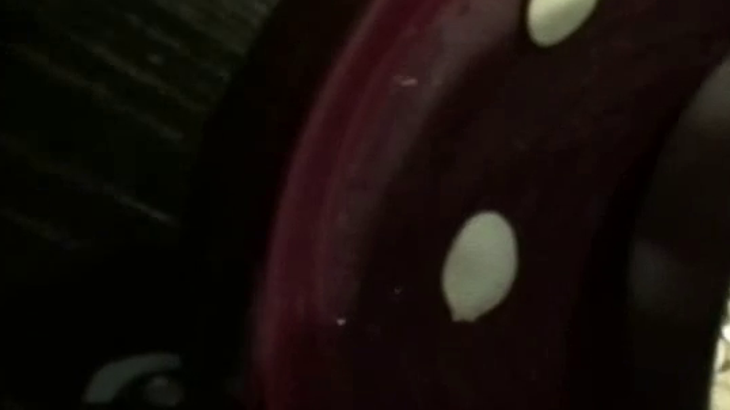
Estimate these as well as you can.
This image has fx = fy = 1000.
Does point (453, 368) fall at a range of less than 10 centimeters from the camera? Write 1 for yes and 0 for no.
Answer:
0
Find the distance between point (481, 189) and point (527, 330). [cm]
Answer:
2.9 centimeters.
Identify whichever of point (11, 124) and point (527, 330) lies farther from the camera.
Answer:
Point (527, 330).
What is the true 3D distance from point (441, 132) to point (341, 355) (cm)?
Answer:
4.2 centimeters.
